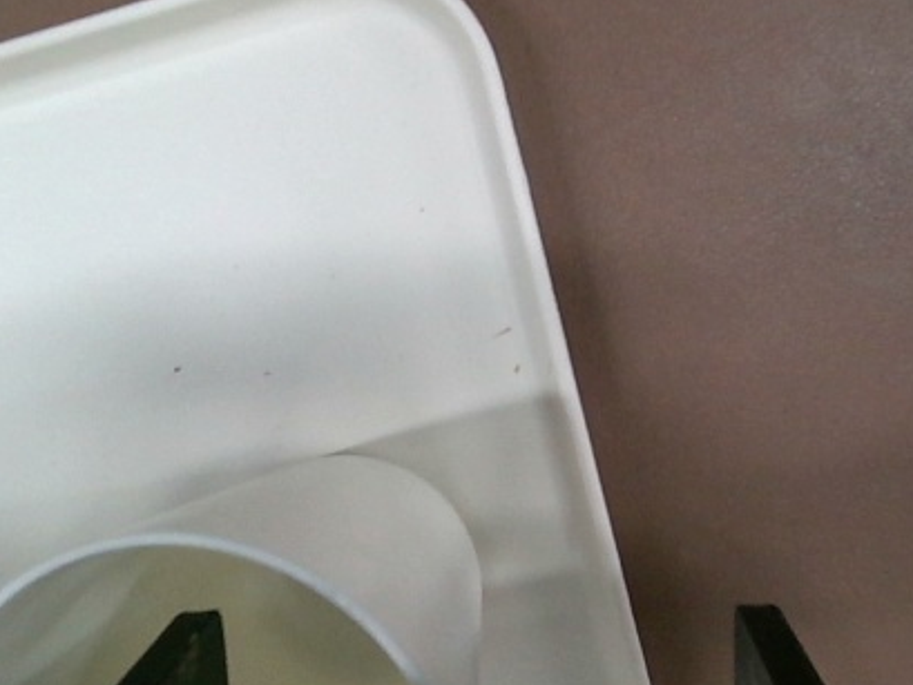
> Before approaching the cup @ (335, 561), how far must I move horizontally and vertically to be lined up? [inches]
0.7 inches left / 1.1 inches up
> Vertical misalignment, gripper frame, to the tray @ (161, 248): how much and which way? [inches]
2.7 inches up
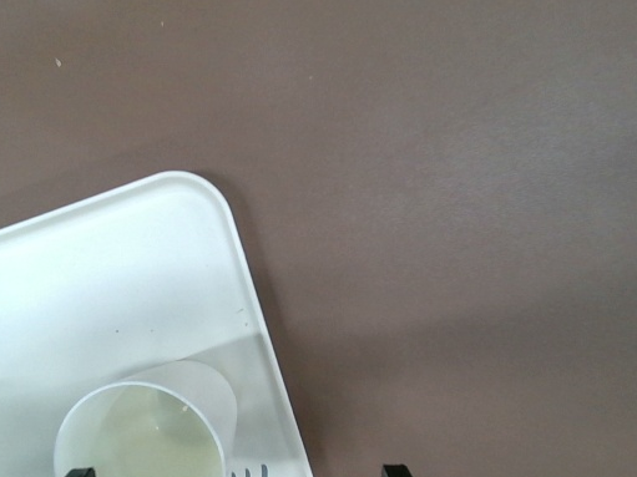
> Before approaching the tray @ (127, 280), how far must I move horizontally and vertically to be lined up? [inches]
2.8 inches left / 2.2 inches up
